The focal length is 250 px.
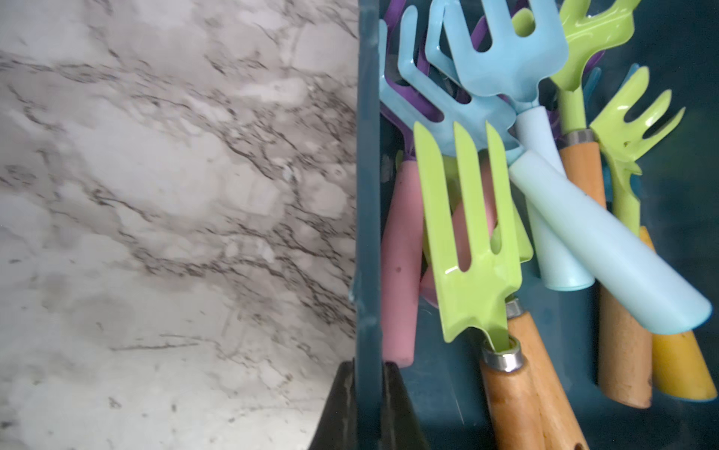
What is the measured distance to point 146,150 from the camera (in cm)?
13.7

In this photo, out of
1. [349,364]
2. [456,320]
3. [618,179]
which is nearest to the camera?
[349,364]

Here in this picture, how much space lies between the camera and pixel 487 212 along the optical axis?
4.74 inches

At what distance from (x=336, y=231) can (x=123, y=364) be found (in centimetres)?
11.9

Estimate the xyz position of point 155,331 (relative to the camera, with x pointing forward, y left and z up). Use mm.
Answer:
(125, 103, -47)

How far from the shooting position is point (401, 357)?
0.109 metres

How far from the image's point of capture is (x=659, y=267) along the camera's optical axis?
111 millimetres

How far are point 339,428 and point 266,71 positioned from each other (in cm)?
17.5

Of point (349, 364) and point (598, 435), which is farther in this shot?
point (598, 435)

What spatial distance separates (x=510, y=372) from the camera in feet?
0.382

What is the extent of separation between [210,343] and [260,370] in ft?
0.093

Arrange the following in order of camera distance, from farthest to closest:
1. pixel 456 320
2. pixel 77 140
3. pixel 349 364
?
pixel 77 140
pixel 456 320
pixel 349 364

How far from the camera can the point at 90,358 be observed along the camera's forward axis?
118 mm

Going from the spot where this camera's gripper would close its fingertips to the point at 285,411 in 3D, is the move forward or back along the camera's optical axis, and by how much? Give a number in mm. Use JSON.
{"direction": "forward", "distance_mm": 34}

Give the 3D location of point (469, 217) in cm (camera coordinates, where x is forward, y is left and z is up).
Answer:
(11.3, -4.8, 0.5)

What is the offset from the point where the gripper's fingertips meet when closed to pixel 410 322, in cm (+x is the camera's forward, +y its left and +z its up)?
(2.1, -2.2, 1.0)

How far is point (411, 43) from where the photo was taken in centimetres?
14.9

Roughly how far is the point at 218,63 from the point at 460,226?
0.165 m

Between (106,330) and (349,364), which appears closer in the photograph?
(349,364)

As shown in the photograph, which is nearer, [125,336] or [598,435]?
[125,336]

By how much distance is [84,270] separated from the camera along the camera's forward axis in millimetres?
123

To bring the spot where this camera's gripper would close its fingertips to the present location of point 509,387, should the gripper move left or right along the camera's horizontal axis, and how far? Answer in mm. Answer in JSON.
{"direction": "right", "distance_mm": 68}

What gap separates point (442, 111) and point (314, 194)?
8.6cm

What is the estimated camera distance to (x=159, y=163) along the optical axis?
13.7cm

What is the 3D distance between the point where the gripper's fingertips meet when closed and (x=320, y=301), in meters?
0.054

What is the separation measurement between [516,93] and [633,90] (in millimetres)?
71

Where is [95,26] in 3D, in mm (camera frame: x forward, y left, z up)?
(142, 150, 107)
